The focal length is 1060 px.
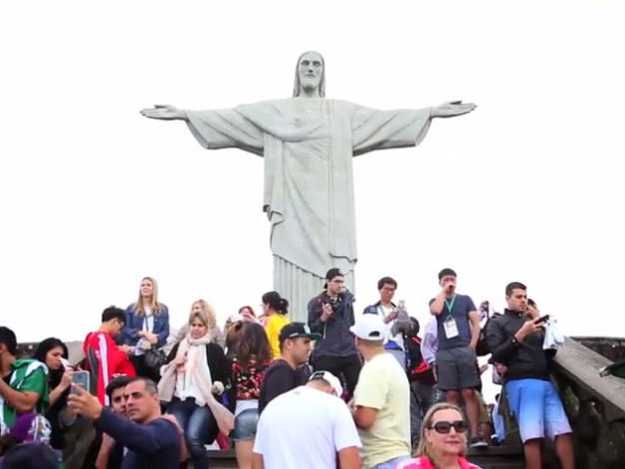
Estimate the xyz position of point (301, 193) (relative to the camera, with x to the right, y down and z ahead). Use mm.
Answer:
(-156, -557, 14492)

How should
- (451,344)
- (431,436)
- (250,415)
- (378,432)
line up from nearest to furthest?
(431,436)
(378,432)
(250,415)
(451,344)

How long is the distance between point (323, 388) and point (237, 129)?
9271 millimetres

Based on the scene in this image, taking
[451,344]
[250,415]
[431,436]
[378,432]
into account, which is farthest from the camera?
[451,344]

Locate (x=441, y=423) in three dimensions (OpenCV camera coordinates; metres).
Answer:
(0.62, 0.92, 5.14)

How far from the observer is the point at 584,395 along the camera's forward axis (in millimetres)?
8205

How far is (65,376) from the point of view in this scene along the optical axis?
788 cm

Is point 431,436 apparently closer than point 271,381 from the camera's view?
Yes

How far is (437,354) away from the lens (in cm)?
948

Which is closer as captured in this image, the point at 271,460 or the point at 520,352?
the point at 271,460

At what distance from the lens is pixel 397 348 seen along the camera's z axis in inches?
394

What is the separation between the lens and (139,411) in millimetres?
5476

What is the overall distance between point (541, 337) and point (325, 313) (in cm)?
179

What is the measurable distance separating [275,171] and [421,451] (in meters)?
9.67

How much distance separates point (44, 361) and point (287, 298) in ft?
19.9

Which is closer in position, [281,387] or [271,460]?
[271,460]

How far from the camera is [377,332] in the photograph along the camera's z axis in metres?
6.56

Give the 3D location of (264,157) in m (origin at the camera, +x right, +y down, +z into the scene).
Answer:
(-0.68, -1.08, 14.92)

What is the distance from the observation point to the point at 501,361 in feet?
27.8

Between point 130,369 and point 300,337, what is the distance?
2.96m

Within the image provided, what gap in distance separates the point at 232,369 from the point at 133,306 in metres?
2.86

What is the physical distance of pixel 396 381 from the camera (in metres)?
6.40

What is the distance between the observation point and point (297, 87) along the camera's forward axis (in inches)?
599
